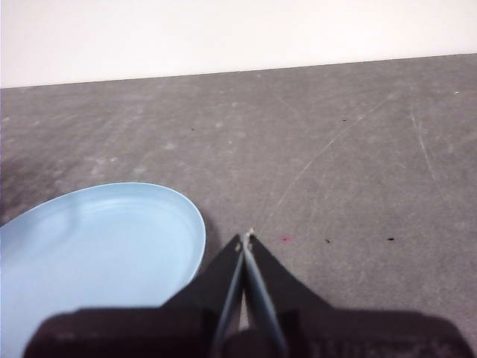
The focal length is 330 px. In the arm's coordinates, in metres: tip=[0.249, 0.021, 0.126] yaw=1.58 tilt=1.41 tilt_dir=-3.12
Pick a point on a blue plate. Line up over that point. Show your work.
Blue plate: pixel (120, 244)
Where the gripper would land: below the image
Offset right in the image ~ -0.120 m
Offset up in the image ~ 0.133 m
Image right, in the arm's axes = (cos(yaw), sin(yaw)) = (cos(1.58), sin(1.58)) = (-0.009, 1.000)
Image up, in the arm's axes = (-sin(yaw), cos(yaw)) = (-1.000, -0.009)
Move = offset right * image right + offset up * image up = -0.120 * (-0.009, 1.000) + 0.133 * (-1.000, -0.009) = (-0.132, -0.121) m
New position = tip + move = (0.249, 0.021) + (-0.132, -0.121) = (0.117, -0.100) m
Length of the move = sqrt((-0.132)**2 + (-0.121)**2) = 0.179 m
Lined up before the move (within 0.02 m)? 0.179 >= 0.02, so no
